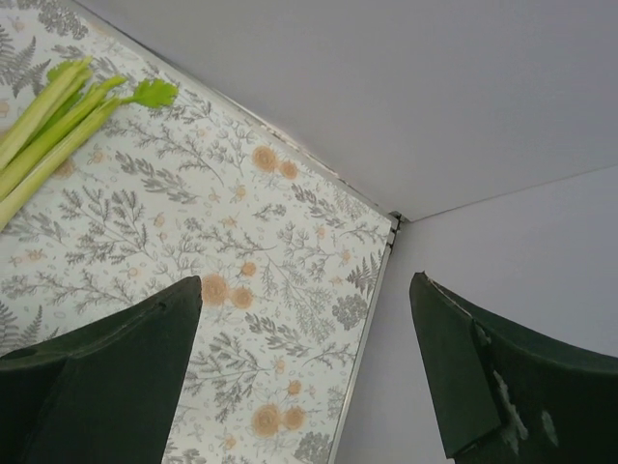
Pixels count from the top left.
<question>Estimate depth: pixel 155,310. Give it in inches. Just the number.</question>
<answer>4.2</answer>
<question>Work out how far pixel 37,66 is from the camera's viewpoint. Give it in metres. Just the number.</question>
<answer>0.420</answer>
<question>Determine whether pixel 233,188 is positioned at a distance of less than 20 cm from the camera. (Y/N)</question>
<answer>N</answer>
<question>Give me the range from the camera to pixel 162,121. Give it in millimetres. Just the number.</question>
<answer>484</answer>
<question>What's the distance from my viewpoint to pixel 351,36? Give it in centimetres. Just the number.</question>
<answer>40.2</answer>
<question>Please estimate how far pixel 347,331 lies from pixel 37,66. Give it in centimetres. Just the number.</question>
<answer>51.8</answer>
